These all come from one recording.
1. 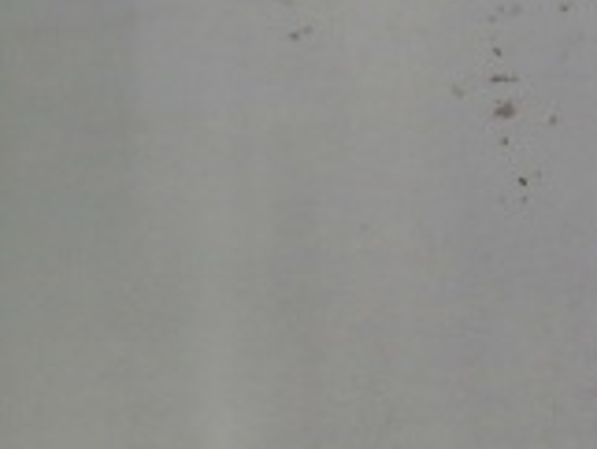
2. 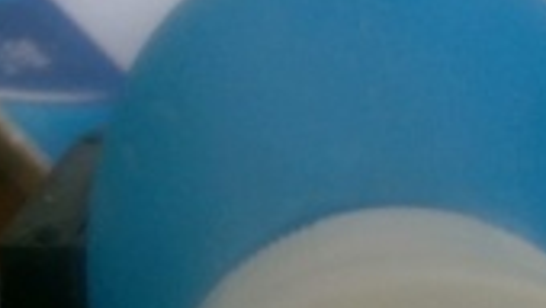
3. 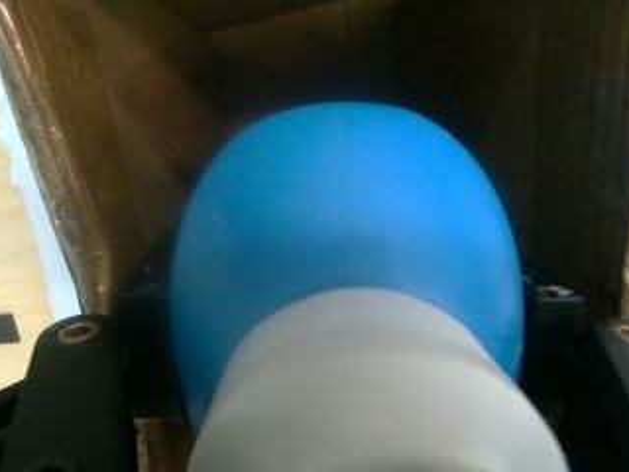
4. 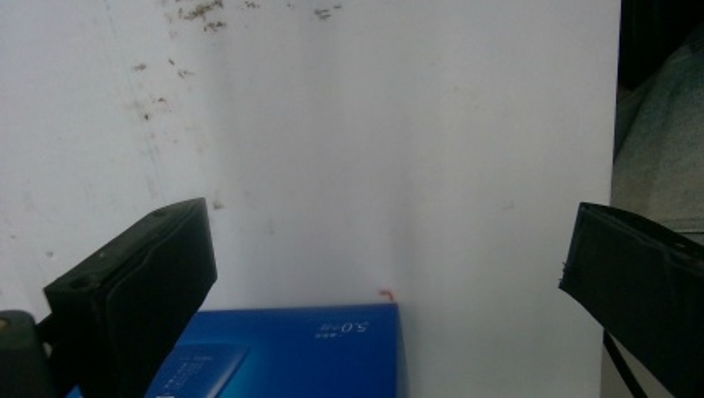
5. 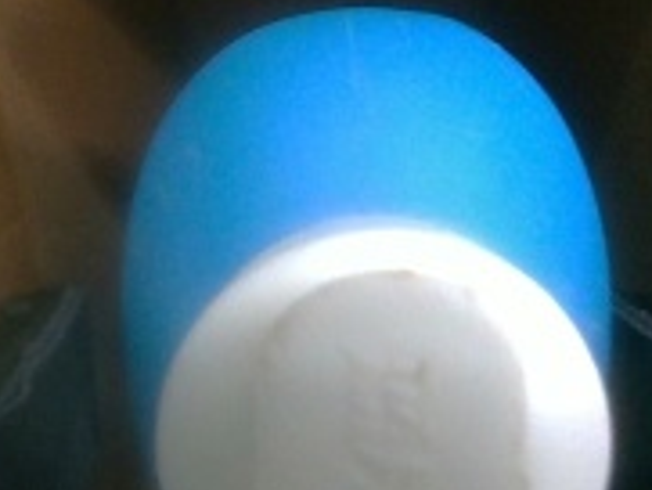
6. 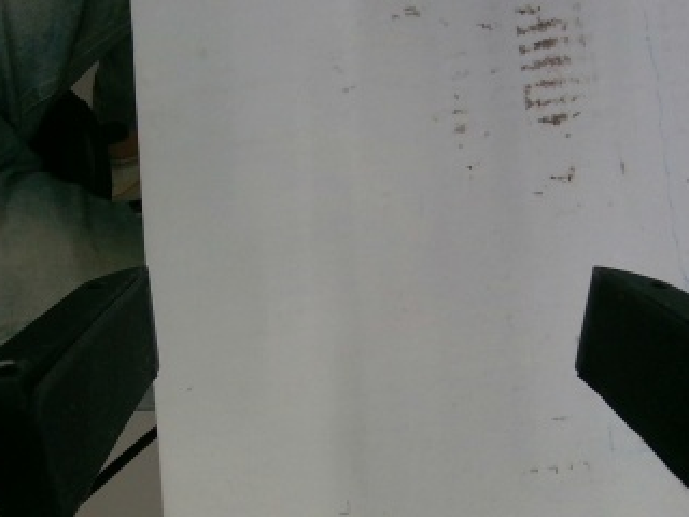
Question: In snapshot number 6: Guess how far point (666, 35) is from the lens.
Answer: 28.1 cm

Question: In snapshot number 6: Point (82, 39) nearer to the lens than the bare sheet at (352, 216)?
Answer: no

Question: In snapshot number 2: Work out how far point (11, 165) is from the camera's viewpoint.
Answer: 41.0 cm

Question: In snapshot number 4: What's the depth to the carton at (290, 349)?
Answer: 22.0 cm

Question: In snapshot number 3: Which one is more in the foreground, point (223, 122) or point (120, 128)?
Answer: point (120, 128)

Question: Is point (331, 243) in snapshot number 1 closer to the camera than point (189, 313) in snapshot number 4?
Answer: no

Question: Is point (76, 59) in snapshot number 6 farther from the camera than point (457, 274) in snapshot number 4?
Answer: yes

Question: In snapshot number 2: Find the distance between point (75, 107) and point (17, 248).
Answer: 20.3 cm

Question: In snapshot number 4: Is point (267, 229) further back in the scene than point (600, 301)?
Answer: yes

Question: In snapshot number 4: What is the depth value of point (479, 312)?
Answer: 25.5 cm

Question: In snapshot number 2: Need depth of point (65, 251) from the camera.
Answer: 8.9 cm

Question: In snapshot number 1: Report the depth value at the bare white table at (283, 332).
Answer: 24.3 cm

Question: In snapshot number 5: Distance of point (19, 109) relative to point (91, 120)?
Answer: 3.3 cm

